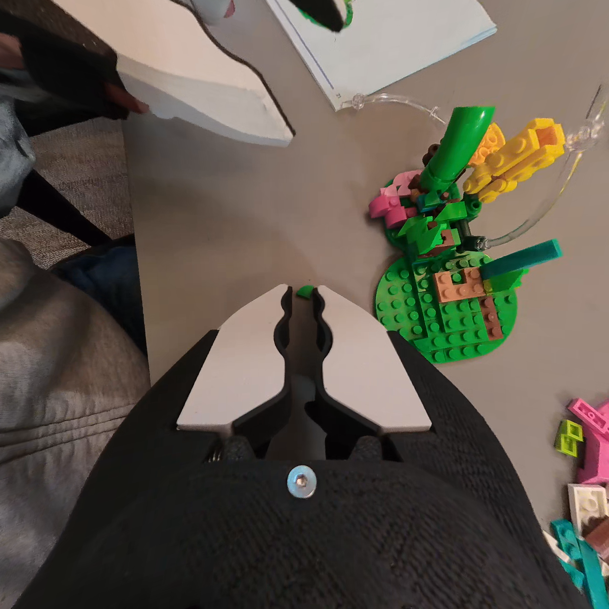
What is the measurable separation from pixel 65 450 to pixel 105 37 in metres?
0.199

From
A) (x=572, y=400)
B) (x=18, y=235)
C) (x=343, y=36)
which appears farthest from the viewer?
(x=18, y=235)

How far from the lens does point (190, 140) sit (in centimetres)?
16.1

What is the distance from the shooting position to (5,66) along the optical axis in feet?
0.349

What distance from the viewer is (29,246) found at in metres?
0.879

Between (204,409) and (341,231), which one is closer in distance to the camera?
(204,409)

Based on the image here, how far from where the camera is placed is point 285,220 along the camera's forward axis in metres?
0.154

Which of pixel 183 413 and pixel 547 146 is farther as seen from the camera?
pixel 547 146

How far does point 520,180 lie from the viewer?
10.6 centimetres

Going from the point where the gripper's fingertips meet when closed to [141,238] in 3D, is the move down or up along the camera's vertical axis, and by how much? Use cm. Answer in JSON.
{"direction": "up", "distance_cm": 3.1}

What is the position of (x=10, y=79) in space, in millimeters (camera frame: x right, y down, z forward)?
(-136, -104, 118)

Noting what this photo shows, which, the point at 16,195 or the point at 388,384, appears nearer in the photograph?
the point at 388,384

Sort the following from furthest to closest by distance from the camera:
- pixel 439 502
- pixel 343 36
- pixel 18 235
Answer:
pixel 18 235 > pixel 343 36 > pixel 439 502

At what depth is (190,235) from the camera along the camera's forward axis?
152mm

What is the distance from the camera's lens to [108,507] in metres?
0.050

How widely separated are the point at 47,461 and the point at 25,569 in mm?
45

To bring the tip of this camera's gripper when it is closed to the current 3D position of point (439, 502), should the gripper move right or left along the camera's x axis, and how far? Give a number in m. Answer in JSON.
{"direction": "right", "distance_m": 0.025}

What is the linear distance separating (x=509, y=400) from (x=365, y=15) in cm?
26.1

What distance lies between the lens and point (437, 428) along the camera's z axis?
0.063m

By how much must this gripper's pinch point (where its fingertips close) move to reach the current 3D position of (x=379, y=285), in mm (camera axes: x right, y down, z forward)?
(43, -3, 1)

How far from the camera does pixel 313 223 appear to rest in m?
0.154

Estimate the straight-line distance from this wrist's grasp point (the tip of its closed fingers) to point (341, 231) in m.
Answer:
0.044

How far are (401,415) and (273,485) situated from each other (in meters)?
0.036

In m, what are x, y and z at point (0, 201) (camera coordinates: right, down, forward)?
(-0.198, -0.067, 0.166)

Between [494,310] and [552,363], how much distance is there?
46mm

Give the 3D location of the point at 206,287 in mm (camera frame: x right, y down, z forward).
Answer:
(-57, -10, 148)

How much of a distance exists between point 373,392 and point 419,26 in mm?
243
